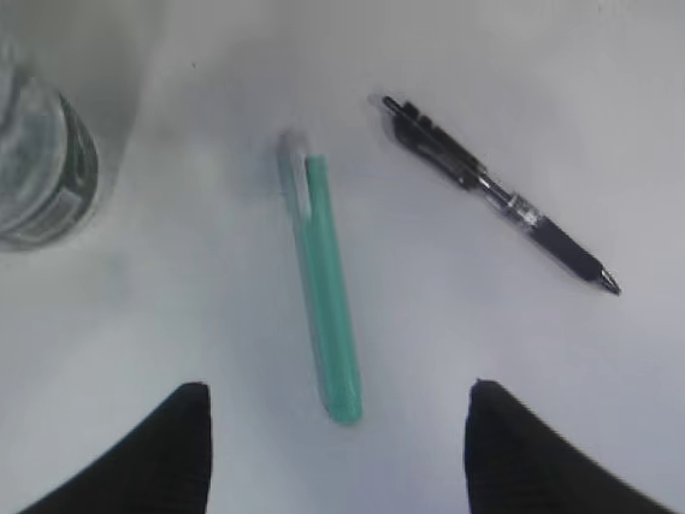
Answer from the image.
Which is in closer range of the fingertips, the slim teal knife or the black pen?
the slim teal knife
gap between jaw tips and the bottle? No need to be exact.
95 millimeters
